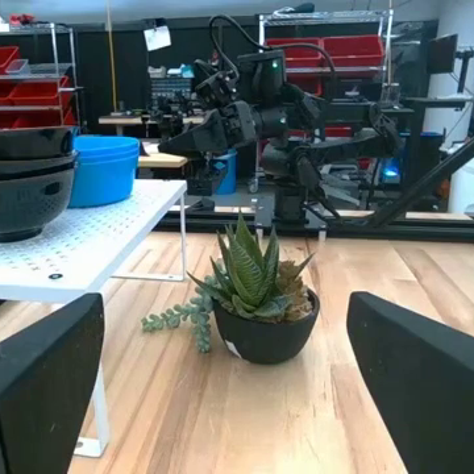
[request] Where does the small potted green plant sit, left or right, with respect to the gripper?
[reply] From what I can see, right.
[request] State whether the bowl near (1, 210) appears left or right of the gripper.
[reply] Easy: left.
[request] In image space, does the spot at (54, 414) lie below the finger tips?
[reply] Yes.
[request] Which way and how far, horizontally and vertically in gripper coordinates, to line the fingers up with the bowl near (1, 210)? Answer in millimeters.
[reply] Go 147 millimeters left and 27 millimeters down.
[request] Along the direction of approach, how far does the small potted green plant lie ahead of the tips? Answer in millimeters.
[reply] 237 millimeters or so.
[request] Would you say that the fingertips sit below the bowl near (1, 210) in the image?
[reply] Yes.
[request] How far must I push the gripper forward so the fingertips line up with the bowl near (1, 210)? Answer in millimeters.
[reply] About 197 millimeters.
